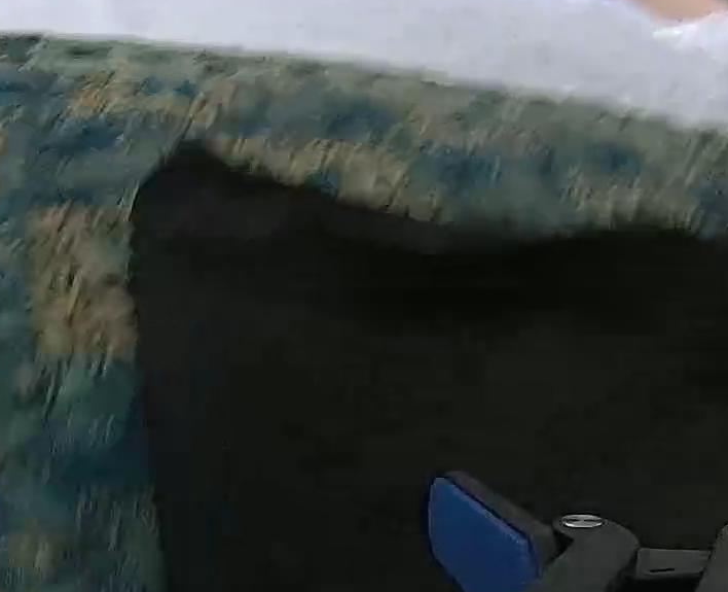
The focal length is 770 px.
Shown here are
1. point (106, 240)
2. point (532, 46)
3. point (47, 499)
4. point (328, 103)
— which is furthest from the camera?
point (532, 46)

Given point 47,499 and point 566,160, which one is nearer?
point 47,499

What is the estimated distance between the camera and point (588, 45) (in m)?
1.010

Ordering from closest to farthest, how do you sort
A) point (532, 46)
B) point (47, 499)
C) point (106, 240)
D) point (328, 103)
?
point (47, 499)
point (106, 240)
point (328, 103)
point (532, 46)

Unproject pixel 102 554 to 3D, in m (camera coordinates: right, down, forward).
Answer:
(-0.068, 0.070, 0.188)

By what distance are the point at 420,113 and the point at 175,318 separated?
1.158 feet

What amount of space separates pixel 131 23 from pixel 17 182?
35.8cm

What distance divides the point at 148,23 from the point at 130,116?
0.261 meters

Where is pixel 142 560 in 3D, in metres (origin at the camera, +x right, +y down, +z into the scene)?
(-0.057, 0.071, 0.190)

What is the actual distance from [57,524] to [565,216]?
36.1cm

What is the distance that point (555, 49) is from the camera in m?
0.929

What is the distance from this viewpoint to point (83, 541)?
191 millimetres

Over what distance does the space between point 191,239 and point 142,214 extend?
0.030 meters

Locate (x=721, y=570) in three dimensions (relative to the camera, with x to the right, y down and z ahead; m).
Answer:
(0.047, 0.034, 0.085)

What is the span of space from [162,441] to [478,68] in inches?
24.50

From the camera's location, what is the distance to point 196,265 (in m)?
0.293

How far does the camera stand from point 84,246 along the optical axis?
31.0 cm

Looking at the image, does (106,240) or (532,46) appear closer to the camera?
(106,240)

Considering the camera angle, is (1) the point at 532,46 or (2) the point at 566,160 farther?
(1) the point at 532,46

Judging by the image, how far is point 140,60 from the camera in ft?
1.782

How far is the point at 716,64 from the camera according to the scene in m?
1.101

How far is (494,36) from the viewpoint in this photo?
0.903 meters

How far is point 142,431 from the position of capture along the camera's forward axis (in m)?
0.230
